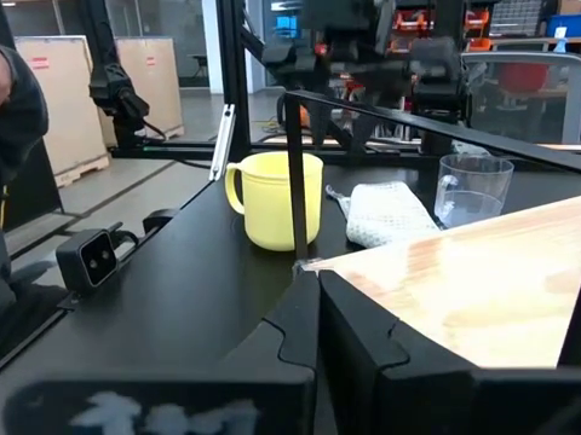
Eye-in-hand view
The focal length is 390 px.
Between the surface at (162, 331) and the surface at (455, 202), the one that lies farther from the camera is the surface at (455, 202).
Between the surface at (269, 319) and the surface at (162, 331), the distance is 26.7 cm.
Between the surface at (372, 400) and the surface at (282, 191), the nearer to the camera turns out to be the surface at (372, 400).
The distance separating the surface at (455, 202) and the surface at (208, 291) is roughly 27.3 cm.
